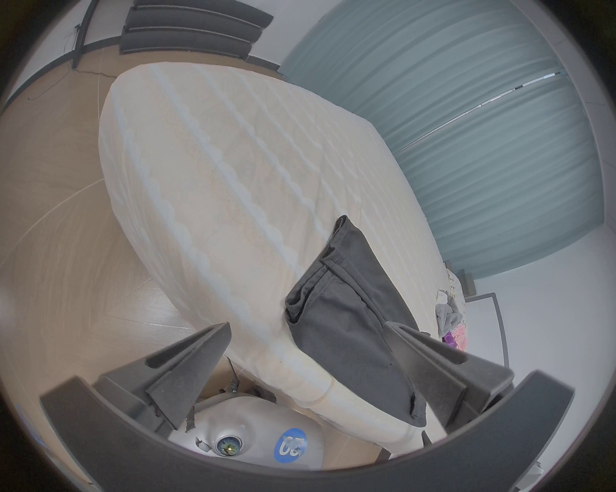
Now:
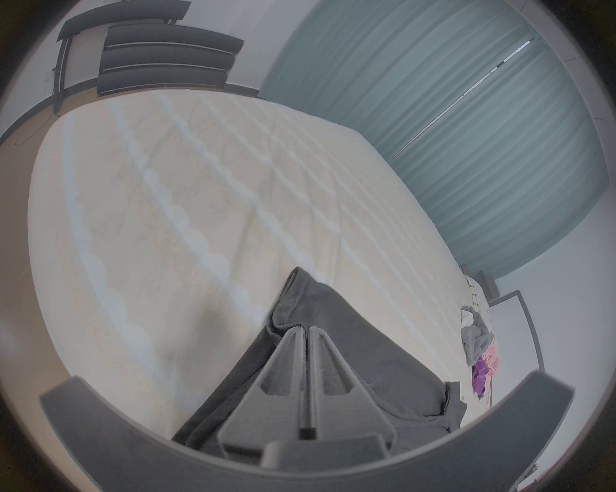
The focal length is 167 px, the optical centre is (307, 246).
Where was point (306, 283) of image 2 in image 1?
[349, 224]
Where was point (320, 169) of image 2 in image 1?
[347, 157]
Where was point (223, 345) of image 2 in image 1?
[313, 245]
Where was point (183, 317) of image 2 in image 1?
[296, 226]
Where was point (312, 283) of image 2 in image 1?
[351, 226]
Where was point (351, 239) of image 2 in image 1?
[366, 209]
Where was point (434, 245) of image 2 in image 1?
[422, 234]
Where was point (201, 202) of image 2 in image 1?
[293, 167]
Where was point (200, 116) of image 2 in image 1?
[272, 101]
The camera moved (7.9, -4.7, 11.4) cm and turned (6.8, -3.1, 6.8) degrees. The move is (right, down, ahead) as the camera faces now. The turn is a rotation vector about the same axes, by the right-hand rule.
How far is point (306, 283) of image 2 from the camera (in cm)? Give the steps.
Match in image 1: (349, 224)
Lens distortion: small
With the camera's turn undone = (349, 224) rotated by (-6.8, 3.1, -6.8) degrees = (356, 238)
Parallax in x = 356 - 306 = 50 px
Pixels from centre = 356 - 307 = 49 px
Depth = (focal length * move right - pixels from centre * move ahead) / parallax = (167 * 7.9 - 49 * 11.4) / 50 = (1319.3 - 558.6) / 50 = 760.7 / 50 = 15.2 cm
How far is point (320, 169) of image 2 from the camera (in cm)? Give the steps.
Match in image 1: (347, 157)
Lens distortion: too large to triangulate
Estimated depth: about 32.0 cm
